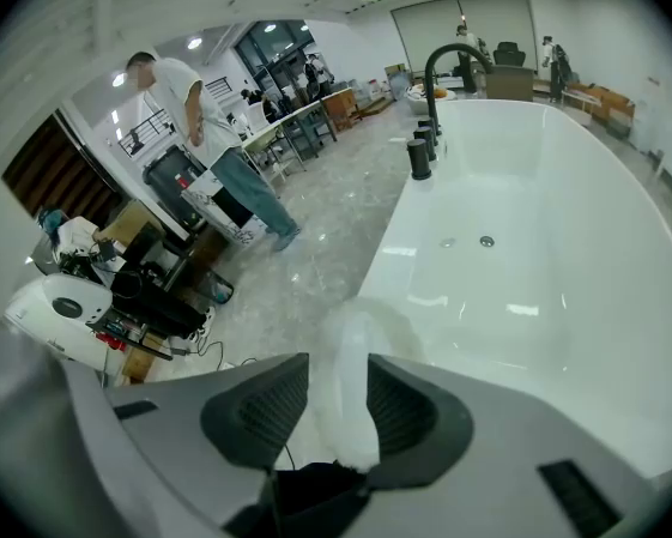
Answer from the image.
Measure how far the point at (232, 318) and the floor at (308, 274) are from each other. I need it in metres. If it isn't there, say "N/A". Answer: approximately 0.68 m
Depth reading at the person at (209, 139), in metres? If it isn't there, say "N/A". Answer: approximately 0.81 m
